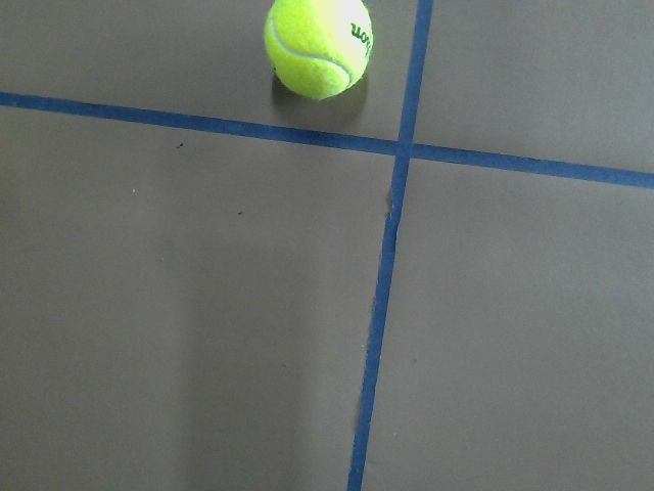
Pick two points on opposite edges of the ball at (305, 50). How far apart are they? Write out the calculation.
Actual size: about 6.3 cm
Endpoints: (266, 50), (371, 50)
Apparent size = 371 - 266 = 105 px
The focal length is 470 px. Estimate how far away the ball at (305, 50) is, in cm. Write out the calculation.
Depth = focal length * actual size / apparent size = 470 * 6.3 / 105 = 28.2 cm
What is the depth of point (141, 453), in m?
0.358
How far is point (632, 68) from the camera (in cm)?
31.4
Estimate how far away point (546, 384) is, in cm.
33.1
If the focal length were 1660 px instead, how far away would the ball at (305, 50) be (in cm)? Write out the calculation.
Depth = focal length * actual size / apparent size = 1660 * 6.3 / 105 = 99.6 cm
